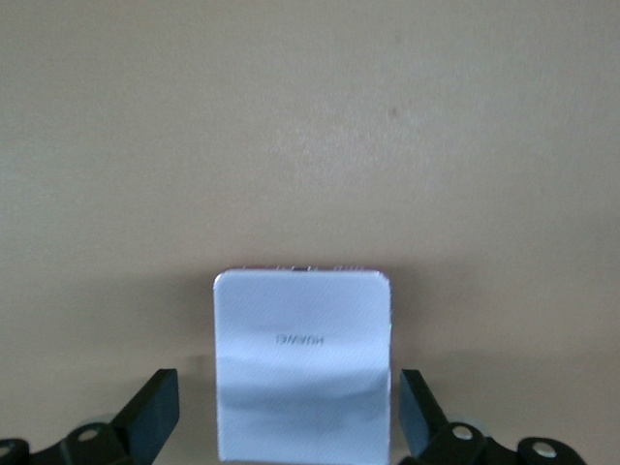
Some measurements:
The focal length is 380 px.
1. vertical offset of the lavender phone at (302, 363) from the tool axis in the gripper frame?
Up: 10 millimeters
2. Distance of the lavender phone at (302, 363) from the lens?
156 millimeters
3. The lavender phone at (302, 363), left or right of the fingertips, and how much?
Right: 6 millimeters
